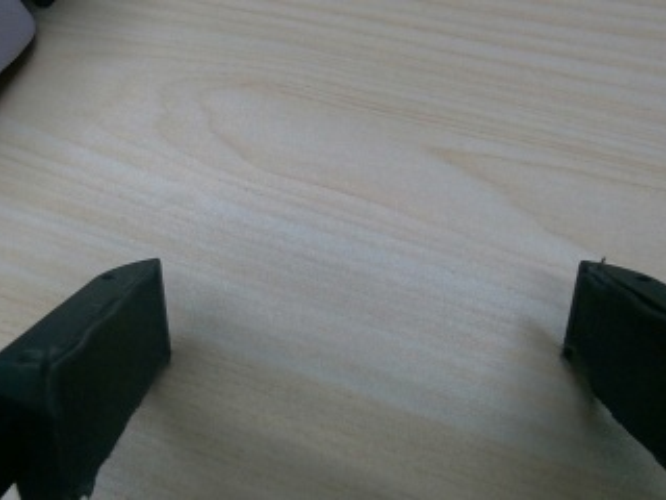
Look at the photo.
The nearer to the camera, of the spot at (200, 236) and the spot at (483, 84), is the spot at (200, 236).
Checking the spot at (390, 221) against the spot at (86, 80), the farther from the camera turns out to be the spot at (86, 80).
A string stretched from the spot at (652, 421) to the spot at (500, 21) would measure 13 cm.
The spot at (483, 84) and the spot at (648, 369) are 10 cm apart.
